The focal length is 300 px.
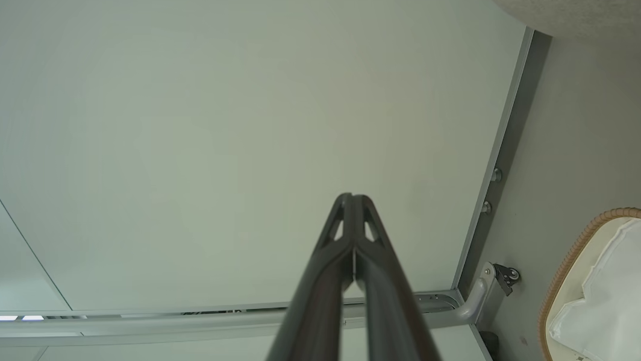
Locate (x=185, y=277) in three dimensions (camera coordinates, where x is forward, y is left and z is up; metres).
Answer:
(0.841, 0.370, -0.268)

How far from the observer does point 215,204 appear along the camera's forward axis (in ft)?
2.373

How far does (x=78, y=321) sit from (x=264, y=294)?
0.489m

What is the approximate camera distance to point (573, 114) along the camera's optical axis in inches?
20.26

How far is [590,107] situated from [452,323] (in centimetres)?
61.1

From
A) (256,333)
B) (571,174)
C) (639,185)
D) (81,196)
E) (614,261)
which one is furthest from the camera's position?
(256,333)

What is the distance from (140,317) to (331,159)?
28.26 inches

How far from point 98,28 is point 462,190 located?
0.837 meters

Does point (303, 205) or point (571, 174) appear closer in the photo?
point (571, 174)

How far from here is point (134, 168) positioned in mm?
671

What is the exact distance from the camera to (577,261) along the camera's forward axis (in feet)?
1.220

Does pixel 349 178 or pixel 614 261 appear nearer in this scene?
pixel 614 261

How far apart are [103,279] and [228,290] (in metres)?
0.329

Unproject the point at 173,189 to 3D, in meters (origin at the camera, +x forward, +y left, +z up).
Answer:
(0.699, 0.334, -0.021)

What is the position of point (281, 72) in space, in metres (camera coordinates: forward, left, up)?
(0.584, 0.075, 0.213)

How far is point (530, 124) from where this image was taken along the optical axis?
2.086ft

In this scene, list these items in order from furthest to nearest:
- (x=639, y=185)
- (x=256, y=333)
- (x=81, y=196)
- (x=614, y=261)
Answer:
(x=256, y=333) > (x=81, y=196) > (x=639, y=185) > (x=614, y=261)

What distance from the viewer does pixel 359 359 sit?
717mm

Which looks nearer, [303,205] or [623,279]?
[623,279]

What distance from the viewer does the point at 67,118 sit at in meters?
0.613

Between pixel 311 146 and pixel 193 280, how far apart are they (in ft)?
1.720

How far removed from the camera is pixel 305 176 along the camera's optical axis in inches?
27.45

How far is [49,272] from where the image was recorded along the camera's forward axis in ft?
2.650
